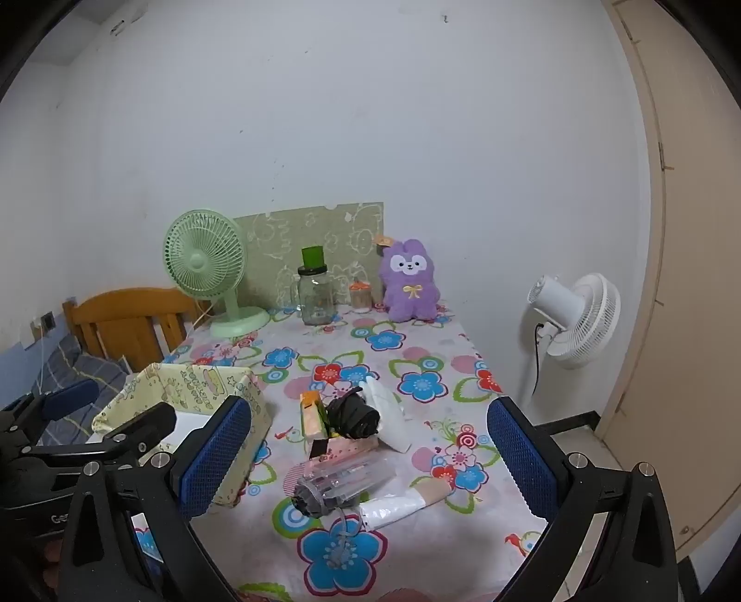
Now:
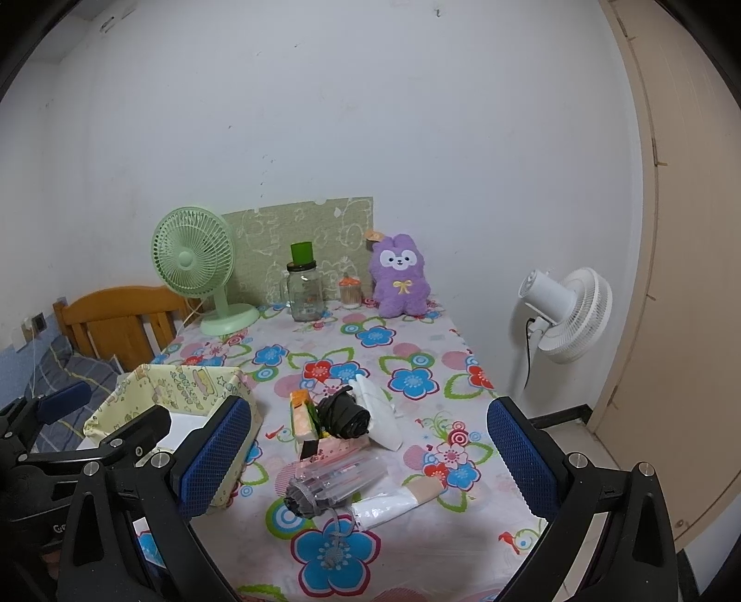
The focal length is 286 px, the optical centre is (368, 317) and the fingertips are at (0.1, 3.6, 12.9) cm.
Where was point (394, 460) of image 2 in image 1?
[403, 461]
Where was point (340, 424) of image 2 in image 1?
[349, 424]
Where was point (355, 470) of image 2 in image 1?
[364, 470]
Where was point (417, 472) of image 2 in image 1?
[425, 473]
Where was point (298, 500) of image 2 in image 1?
[306, 499]
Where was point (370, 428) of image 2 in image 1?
[379, 429]
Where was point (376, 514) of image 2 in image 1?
[384, 514]
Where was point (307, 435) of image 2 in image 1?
[317, 435]
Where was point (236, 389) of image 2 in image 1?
[247, 389]
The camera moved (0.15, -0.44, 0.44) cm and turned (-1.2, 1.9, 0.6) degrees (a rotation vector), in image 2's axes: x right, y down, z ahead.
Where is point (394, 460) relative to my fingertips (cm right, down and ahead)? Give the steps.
In image 1: (403, 461)
Lens distortion: too large to triangulate
Depth ≈ 31.3 cm
Right of the camera ≈ 3.2 cm
Down from the camera ≈ 17.2 cm
Offset = (right, down, depth) − fingertips = (3.2, 17.2, 31.3) − (0.1, 3.6, 12.9) = (3.1, 13.6, 18.4) cm
Would the fingertips close on that exact spot? no
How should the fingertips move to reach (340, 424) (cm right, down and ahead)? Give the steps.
In image 1: (349, 424)
Lens distortion: small
With the camera's turn undone = (349, 424) rotated by (1.2, -1.9, -0.6) degrees = (341, 418)
Disparity in y = 418 − 424 = -6 px, too small to triangulate
Depth ≈ 27.7 cm
Right of the camera ≈ -2.9 cm
Down from the camera ≈ 10.9 cm
Offset = (right, down, depth) − fingertips = (-2.9, 10.9, 27.7) − (0.1, 3.6, 12.9) = (-3.0, 7.3, 14.8) cm
Would the fingertips close on that exact spot? no
